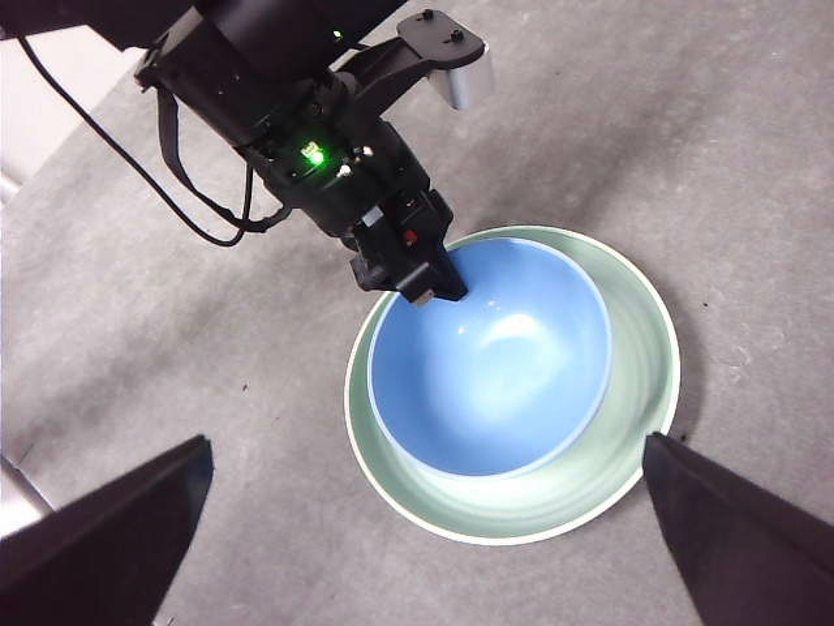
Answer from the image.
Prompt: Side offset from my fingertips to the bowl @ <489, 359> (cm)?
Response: right 3.9

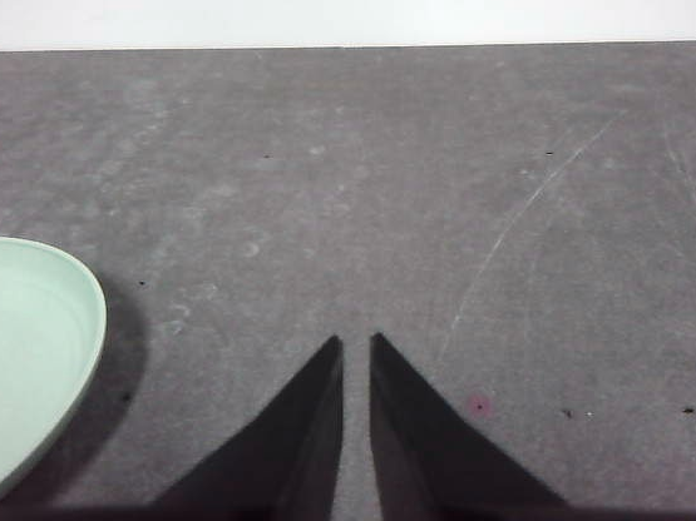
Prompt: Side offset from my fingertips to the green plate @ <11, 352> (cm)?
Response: left 17.2

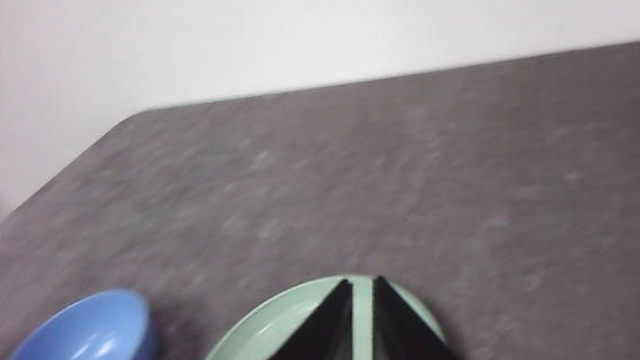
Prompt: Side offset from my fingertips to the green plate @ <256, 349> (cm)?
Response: left 8.7

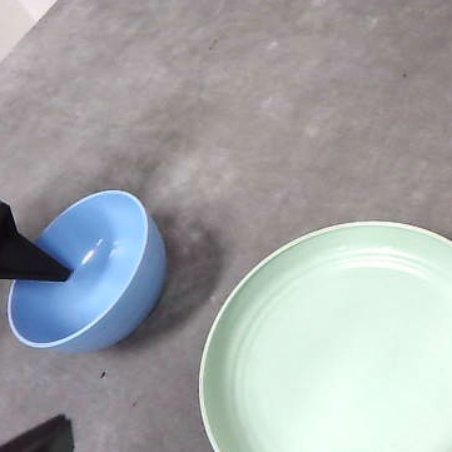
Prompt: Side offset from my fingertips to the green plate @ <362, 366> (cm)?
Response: right 5.4

